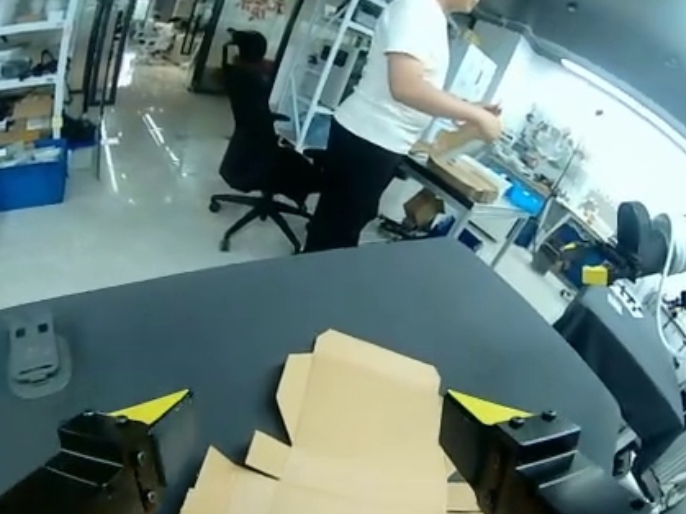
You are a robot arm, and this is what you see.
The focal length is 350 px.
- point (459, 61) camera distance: 3.3 meters
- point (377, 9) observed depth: 2.4 meters
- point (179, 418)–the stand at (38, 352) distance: 0.3 meters
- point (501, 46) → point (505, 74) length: 0.4 meters
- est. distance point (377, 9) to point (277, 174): 2.0 meters
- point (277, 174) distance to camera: 1.6 meters
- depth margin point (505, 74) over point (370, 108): 2.6 meters
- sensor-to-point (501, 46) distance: 3.6 meters
